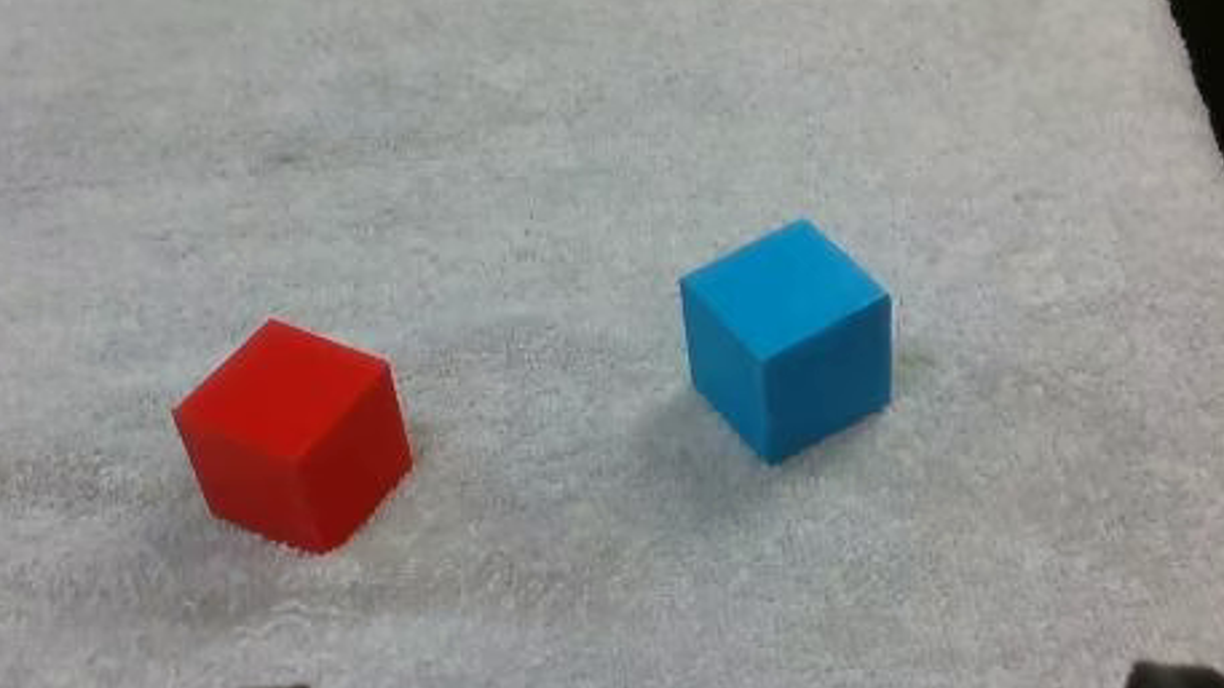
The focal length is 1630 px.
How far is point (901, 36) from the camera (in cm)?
55.1
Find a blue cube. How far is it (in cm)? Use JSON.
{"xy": [786, 319], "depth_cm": 40.3}
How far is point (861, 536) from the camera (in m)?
0.40
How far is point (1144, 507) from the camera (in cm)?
40.4
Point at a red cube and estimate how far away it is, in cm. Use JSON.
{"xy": [293, 432], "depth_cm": 39.3}
